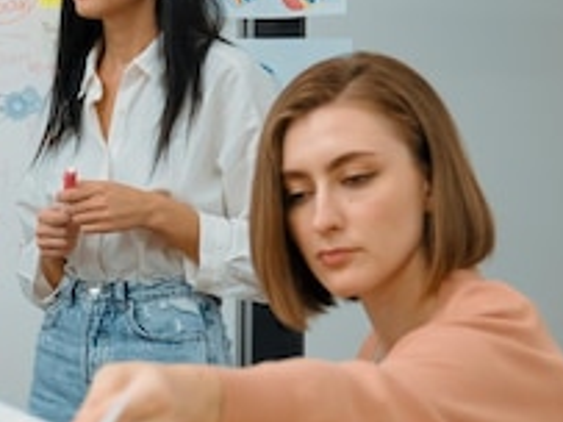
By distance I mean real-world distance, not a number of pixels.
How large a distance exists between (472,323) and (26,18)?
179 centimetres

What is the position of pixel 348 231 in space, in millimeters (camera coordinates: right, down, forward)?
(63, 20, 1610)

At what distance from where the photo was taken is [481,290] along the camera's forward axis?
60.9 inches

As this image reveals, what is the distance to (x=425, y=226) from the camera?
162 centimetres

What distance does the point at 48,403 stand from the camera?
2.50 meters

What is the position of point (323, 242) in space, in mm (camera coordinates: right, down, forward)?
(40, 31, 1626)

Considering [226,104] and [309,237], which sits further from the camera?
[226,104]

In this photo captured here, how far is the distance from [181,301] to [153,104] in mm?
318

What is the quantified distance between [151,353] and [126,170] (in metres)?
0.31

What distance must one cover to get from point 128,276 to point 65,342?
0.14 meters

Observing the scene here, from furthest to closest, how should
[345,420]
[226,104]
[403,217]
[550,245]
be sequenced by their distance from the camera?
[550,245] > [226,104] > [403,217] > [345,420]

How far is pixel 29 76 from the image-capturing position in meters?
3.07

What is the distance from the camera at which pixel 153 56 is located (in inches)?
102

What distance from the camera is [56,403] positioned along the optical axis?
2492mm

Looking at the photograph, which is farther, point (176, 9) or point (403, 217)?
point (176, 9)

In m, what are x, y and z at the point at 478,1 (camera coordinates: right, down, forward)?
(0.41, -0.44, 3.53)

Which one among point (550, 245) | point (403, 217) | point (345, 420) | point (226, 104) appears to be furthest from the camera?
point (550, 245)

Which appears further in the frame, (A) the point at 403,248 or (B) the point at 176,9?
(B) the point at 176,9

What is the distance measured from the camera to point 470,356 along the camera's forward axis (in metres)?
1.42

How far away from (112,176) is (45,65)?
1.87ft

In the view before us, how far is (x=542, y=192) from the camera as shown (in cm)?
359

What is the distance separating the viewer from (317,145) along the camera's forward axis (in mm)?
1620

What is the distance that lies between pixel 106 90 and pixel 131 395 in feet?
5.55
